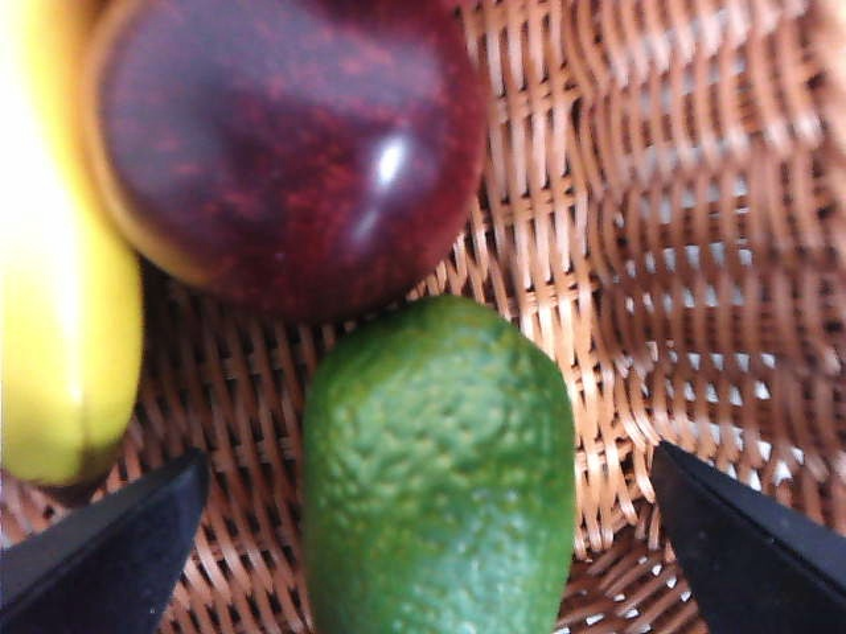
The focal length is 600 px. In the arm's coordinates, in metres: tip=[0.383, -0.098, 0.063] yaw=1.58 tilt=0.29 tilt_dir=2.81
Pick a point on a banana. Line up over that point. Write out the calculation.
Banana: pixel (60, 264)
Going straight down, the gripper lands at: (438, 461)
Error right in the image ≈ -0.069 m
Error up in the image ≈ 0.041 m
Image right, in the arm's axes = (cos(yaw), sin(yaw)) = (cos(1.58), sin(1.58)) = (-0.009, 1.000)
Image up, in the arm's axes = (-sin(yaw), cos(yaw)) = (-1.000, -0.009)
Move = error right * image right + error up * image up = -0.069 * (-0.009, 1.000) + 0.041 * (-1.000, -0.009) = (-0.040, -0.069) m
New position = tip + move = (0.383, -0.098) + (-0.040, -0.069) = (0.343, -0.167) m
Distance to move = sqrt((-0.040)^2 + (-0.069)^2) = 0.080 m
Lined up already (within 0.02 m)? 0.080 >= 0.02, so no
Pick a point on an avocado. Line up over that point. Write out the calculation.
Avocado: pixel (443, 476)
Going straight down, the gripper lands at: (438, 461)
Error right in the image ≈ -0.002 m
Error up in the image ≈ 0.007 m, after correcting for the viewing angle (in raw pixels, the point is below the landing spot)
Image right, in the arm's axes = (cos(yaw), sin(yaw)) = (cos(1.58), sin(1.58)) = (-0.009, 1.000)
Image up, in the arm's axes = (-sin(yaw), cos(yaw)) = (-1.000, -0.009)
Move = error right * image right + error up * image up = -0.002 * (-0.009, 1.000) + 0.007 * (-1.000, -0.009) = (-0.007, -0.002) m
New position = tip + move = (0.383, -0.098) + (-0.007, -0.002) = (0.376, -0.100) m
Distance to move = sqrt((-0.007)^2 + (-0.002)^2) = 0.007 m
Lined up already (within 0.02 m)? 0.007 < 0.02, so yes
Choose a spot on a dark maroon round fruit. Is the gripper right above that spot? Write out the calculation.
Dark maroon round fruit: pixel (284, 145)
Going straight down, the gripper lands at: (438, 461)
Error right in the image ≈ -0.025 m
Error up in the image ≈ 0.058 m
Image right, in the arm's axes = (cos(yaw), sin(yaw)) = (cos(1.58), sin(1.58)) = (-0.009, 1.000)
Image up, in the arm's axes = (-sin(yaw), cos(yaw)) = (-1.000, -0.009)
Move = error right * image right + error up * image up = -0.025 * (-0.009, 1.000) + 0.058 * (-1.000, -0.009) = (-0.058, -0.026) m
New position = tip + move = (0.383, -0.098) + (-0.058, -0.026) = (0.325, -0.124) m
Distance to move = sqrt((-0.058)^2 + (-0.026)^2) = 0.064 m
Lined up (within 0.02 m)? 0.064 >= 0.02, so no
